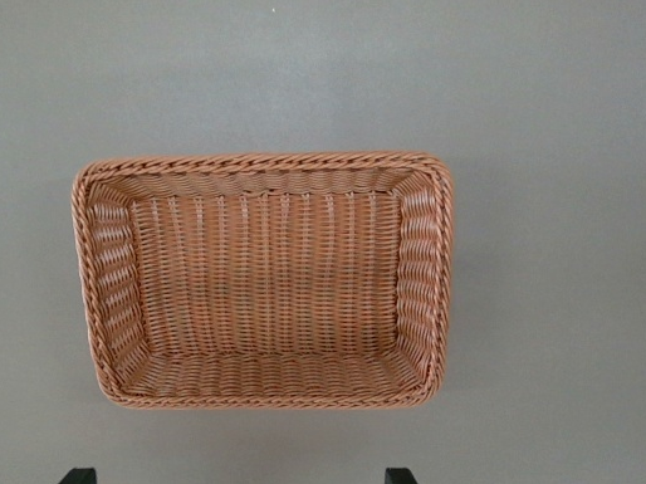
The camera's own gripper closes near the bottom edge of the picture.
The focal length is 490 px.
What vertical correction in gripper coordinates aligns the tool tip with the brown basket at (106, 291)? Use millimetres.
Up by 38mm.
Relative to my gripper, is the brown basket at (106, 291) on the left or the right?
Left.
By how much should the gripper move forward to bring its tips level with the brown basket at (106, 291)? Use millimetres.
Around 314mm.
